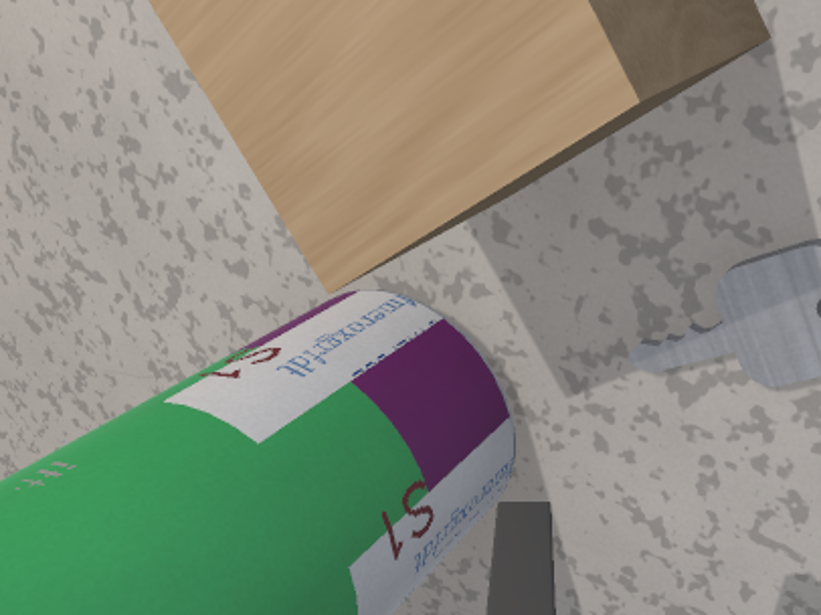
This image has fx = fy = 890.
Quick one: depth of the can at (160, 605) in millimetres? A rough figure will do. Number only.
107

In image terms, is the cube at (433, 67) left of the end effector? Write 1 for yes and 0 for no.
1

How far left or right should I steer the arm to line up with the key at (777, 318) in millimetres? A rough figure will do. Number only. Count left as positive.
-17

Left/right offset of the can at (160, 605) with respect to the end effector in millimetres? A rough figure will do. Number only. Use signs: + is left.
+65

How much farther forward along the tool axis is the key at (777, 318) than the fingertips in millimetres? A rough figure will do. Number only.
52

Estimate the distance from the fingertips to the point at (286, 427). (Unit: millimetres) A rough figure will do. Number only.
69

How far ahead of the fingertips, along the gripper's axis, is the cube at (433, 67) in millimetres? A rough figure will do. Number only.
30

